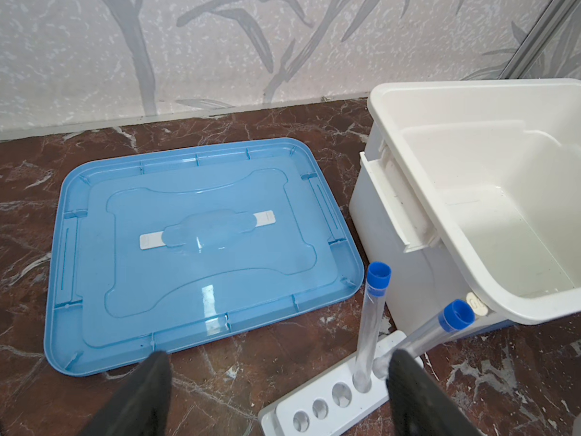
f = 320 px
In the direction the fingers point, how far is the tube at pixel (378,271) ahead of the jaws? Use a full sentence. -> The remaining forward travel before the fingers are even with the tube at pixel (378,271) is 11.7 centimetres.
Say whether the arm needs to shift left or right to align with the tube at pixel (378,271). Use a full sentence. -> To bring the tool in line with the tube at pixel (378,271), nudge it right.
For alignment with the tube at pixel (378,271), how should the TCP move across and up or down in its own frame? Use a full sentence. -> The sideways and vertical offset from the gripper's axis to the tube at pixel (378,271) is 7.3 centimetres to the right and 6.7 centimetres down.
